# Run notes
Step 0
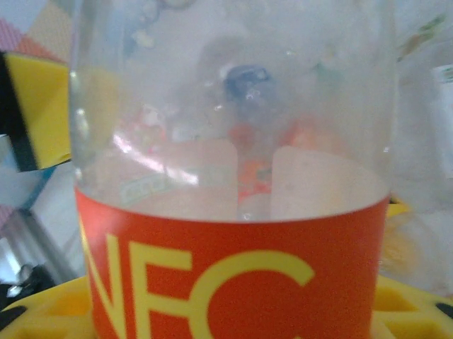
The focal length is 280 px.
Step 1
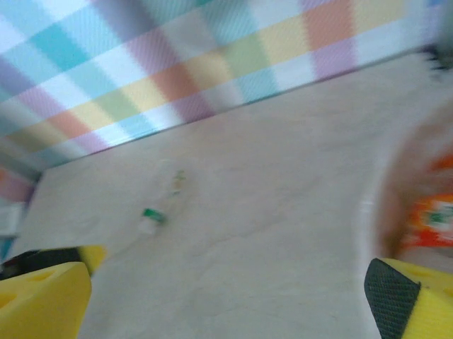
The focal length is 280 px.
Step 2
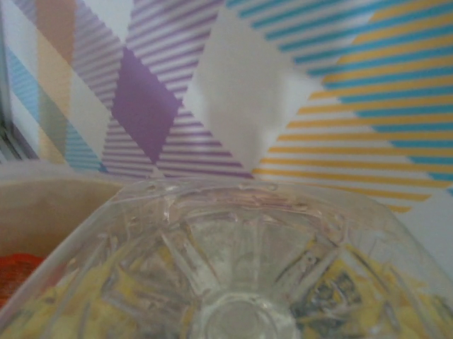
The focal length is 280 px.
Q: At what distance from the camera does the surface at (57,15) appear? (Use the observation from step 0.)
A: 57.6cm.
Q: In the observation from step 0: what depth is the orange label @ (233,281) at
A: 3.1cm.
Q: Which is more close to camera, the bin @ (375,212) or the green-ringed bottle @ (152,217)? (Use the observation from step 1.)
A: The bin.
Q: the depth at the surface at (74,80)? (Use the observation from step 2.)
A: 35.1cm.
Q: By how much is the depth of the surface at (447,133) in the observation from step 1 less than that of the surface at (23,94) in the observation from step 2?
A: 28.3cm.
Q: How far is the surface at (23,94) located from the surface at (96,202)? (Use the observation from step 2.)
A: 40.1cm.
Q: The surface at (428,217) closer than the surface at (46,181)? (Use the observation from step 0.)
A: Yes.
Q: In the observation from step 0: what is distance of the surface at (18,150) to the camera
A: 14.5cm.
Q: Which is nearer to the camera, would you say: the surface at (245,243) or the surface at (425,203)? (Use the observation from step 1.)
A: The surface at (425,203).
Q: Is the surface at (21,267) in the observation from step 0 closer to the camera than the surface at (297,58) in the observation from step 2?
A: No.
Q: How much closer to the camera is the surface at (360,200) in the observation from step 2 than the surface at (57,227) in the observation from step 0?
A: 36.1cm.
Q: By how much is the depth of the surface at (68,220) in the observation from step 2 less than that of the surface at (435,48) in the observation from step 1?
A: 35.8cm.
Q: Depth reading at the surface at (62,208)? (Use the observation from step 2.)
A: 19.7cm.
